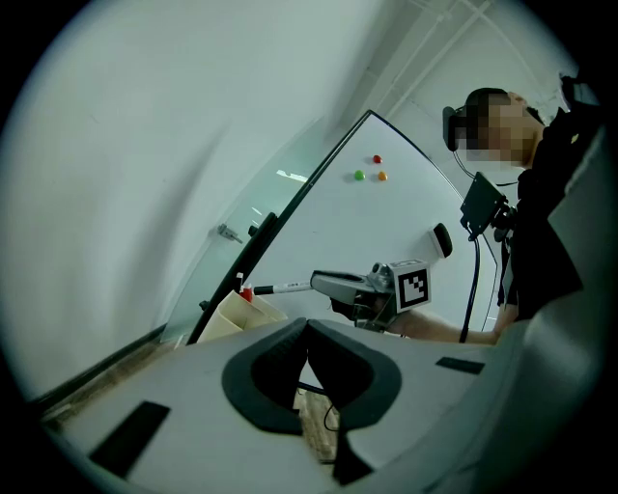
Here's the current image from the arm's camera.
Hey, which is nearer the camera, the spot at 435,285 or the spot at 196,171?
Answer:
The spot at 435,285.
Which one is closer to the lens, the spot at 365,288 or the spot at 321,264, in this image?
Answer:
The spot at 365,288.
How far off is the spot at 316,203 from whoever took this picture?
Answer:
33.0 cm.
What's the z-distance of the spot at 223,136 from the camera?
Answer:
43.9 cm.
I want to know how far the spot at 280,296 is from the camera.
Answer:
29.6 cm.
